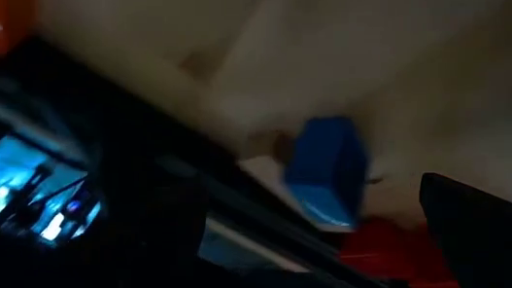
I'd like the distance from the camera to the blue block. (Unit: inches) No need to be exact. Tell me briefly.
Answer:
5 inches.
